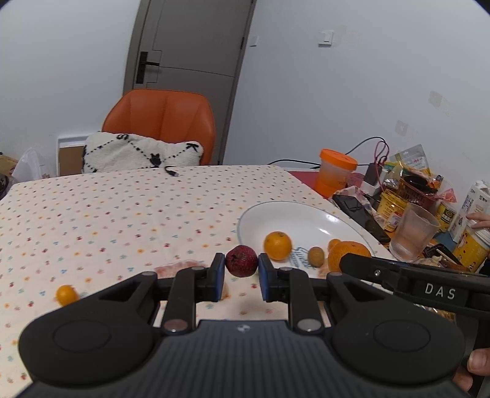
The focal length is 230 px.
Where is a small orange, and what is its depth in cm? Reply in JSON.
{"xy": [278, 246], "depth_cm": 28.6}
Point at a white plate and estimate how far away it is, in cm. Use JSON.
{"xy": [308, 226], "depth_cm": 37.3}
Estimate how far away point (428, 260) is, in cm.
30.0
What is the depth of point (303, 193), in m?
0.533
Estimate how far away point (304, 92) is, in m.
1.132
